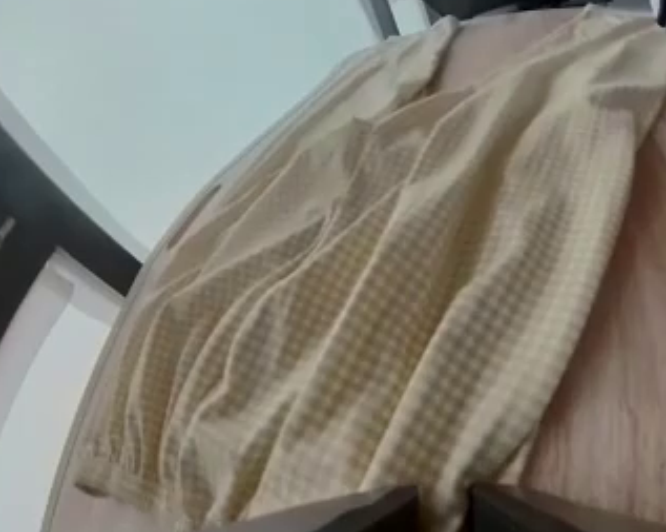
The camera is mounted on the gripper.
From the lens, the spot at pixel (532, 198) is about 139mm away.
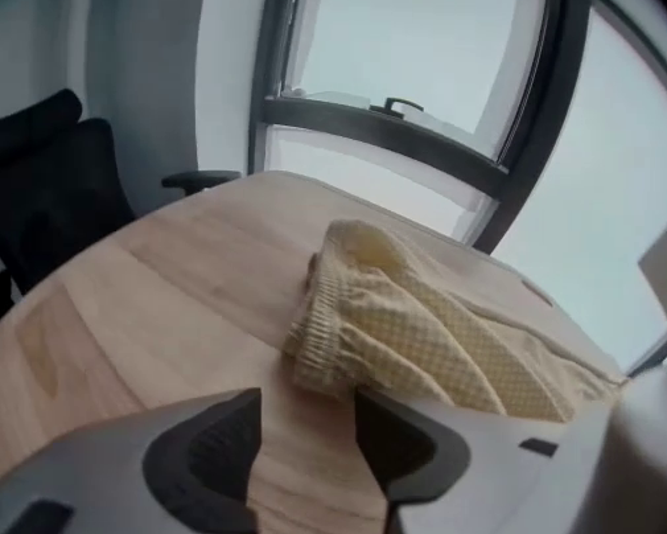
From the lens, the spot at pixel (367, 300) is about 114mm away.
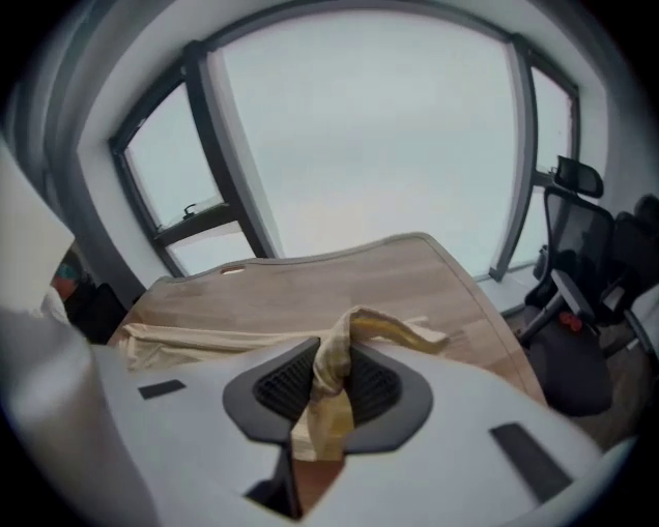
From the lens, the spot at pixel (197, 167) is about 607mm away.
